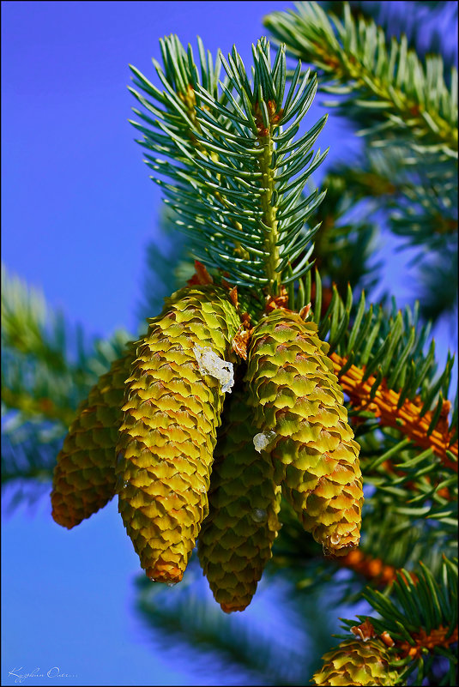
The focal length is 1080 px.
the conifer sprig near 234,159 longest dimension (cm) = 7.9
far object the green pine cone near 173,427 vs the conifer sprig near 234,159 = conifer sprig
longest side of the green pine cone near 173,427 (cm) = 7.9
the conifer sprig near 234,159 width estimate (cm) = 5.2
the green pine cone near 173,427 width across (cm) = 2.5
